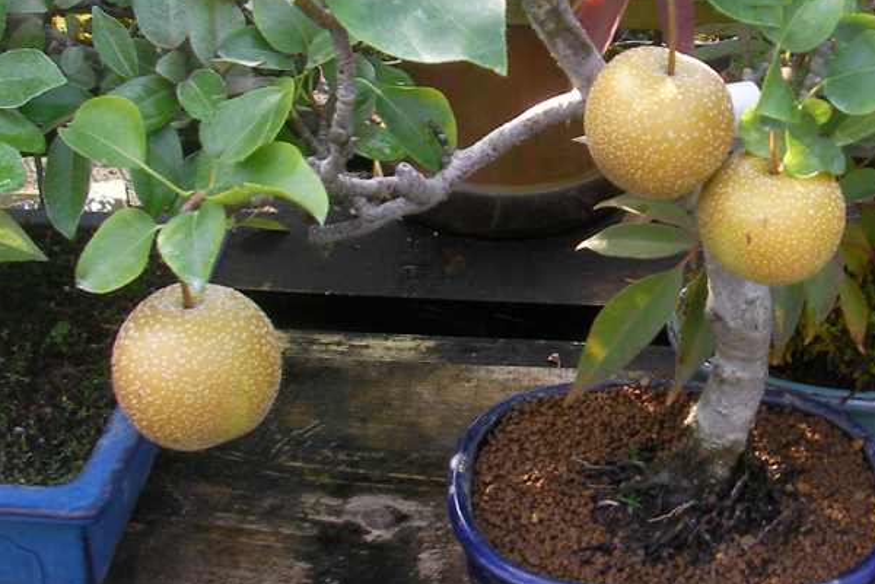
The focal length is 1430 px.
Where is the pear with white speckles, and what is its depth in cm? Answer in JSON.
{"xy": [196, 367], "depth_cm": 64.6}
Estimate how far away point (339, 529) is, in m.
0.894
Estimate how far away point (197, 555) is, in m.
0.872
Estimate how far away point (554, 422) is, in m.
0.892
